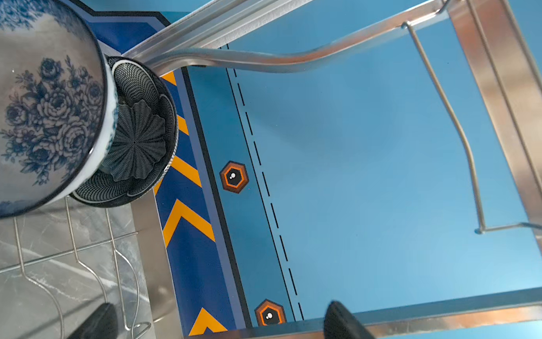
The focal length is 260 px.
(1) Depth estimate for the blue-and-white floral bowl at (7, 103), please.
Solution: Approx. 15.0 cm
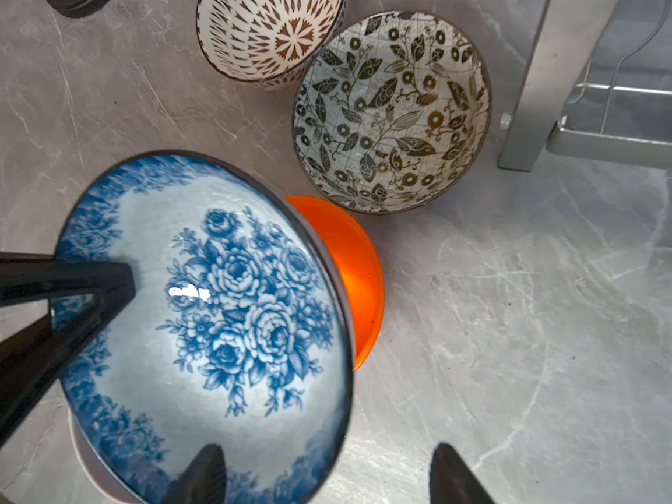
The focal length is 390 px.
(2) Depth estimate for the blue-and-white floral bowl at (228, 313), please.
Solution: Approx. 16.7 cm
